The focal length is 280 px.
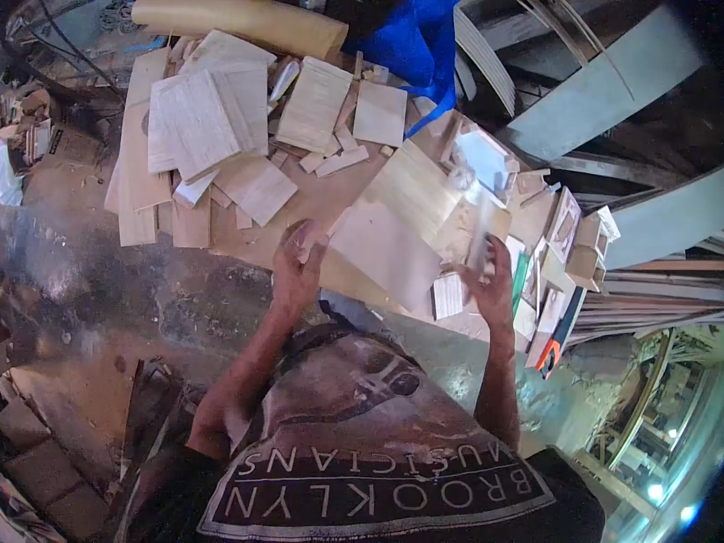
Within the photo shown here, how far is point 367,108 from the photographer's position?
520 mm

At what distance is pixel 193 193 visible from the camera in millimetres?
431

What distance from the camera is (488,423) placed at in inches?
13.65

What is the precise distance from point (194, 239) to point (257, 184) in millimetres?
166

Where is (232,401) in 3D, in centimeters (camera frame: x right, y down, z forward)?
(-17.2, 17.9, 31.8)

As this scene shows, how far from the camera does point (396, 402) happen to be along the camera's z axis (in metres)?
0.28

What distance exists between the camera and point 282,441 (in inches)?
7.79

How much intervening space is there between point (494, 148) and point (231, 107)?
0.64 m

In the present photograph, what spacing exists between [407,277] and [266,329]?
0.932ft

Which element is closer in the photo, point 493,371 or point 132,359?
point 493,371

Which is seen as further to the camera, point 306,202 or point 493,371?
point 306,202

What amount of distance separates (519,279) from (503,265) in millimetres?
377

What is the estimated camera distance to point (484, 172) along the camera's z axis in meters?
0.64

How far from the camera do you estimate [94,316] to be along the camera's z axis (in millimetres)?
1021

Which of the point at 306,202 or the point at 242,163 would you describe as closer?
the point at 242,163

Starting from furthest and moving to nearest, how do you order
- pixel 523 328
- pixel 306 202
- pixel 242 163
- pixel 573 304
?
pixel 573 304
pixel 523 328
pixel 306 202
pixel 242 163

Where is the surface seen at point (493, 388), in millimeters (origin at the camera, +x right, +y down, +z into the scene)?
(208, 178, 369)

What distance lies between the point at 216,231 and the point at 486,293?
1.663ft

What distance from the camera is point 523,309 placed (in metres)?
0.76

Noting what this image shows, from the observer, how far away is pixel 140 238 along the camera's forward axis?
0.43m

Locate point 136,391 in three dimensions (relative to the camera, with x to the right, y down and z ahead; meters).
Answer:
(-1.325, 0.729, 1.128)

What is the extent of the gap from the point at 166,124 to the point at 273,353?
1.460 ft

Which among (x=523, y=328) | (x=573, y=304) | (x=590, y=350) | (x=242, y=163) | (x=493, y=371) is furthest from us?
(x=590, y=350)
